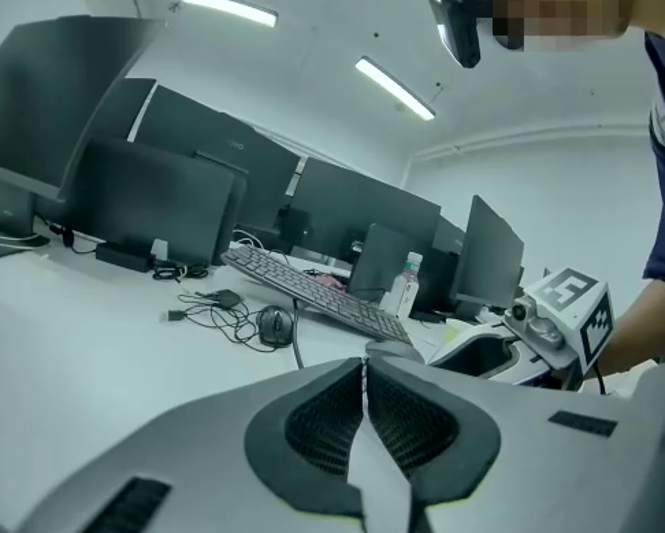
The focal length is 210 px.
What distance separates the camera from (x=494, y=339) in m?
0.177

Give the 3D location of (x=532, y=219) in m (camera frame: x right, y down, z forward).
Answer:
(2.292, -0.524, 1.695)

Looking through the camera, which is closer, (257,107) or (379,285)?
(379,285)

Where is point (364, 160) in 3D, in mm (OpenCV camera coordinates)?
(527, -1834, 3293)

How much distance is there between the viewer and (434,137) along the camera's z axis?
309.7 centimetres

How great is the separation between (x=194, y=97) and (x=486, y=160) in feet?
14.387

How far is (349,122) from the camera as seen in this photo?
9.991 ft

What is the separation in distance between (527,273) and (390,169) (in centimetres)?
282.9

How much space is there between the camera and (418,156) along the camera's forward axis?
3.283m

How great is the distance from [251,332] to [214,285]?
7.34 inches

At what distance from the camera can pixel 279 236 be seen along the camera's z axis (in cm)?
79.3

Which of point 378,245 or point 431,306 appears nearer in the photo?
point 378,245

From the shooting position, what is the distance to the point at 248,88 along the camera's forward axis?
244.6 centimetres

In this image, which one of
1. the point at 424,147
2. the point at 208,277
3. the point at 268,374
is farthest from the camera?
the point at 424,147

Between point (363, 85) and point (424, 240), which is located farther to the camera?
point (363, 85)

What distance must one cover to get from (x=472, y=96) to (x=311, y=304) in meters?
3.420

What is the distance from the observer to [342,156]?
3.160m

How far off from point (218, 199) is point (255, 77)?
3.502m

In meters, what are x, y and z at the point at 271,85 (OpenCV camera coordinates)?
(-1.029, -2.762, 2.535)

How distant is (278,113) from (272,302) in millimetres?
3372

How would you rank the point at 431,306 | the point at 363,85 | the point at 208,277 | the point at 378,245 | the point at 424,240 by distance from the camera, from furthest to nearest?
the point at 363,85 > the point at 424,240 > the point at 431,306 > the point at 378,245 > the point at 208,277

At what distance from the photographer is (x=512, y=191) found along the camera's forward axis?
1942 millimetres

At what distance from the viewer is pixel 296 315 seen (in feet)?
1.131
